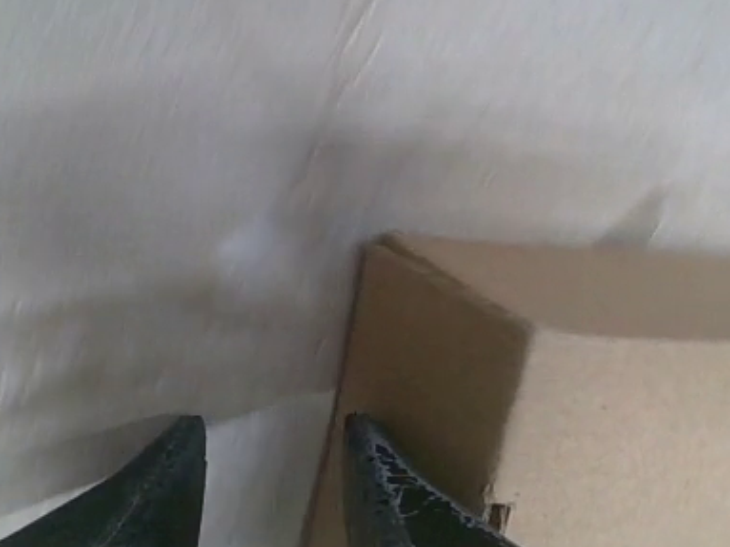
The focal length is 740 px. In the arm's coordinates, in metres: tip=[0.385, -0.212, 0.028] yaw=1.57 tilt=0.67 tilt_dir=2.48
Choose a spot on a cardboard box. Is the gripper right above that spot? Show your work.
Cardboard box: at (656, 414)
Going straight down, the gripper lands at: (256, 411)
Gap right in the picture: about 0.054 m
Gap up in the picture: about 0.011 m
Picture right, in the arm's axes = (cos(yaw), sin(yaw)) = (cos(1.57), sin(1.57)) = (0.001, 1.000)
Picture up, in the arm's axes = (-sin(yaw), cos(yaw)) = (-1.000, 0.001)
Move = gap right * picture right + gap up * picture up = 0.054 * (0.001, 1.000) + 0.011 * (-1.000, 0.001) = (-0.011, 0.054) m
Goal = tip + move = (0.385, -0.212) + (-0.011, 0.054) = (0.374, -0.158) m
Distance to move = sqrt((-0.011)^2 + 0.054^2) = 0.055 m
Lined up (within 0.02 m)? 0.055 >= 0.02, so no
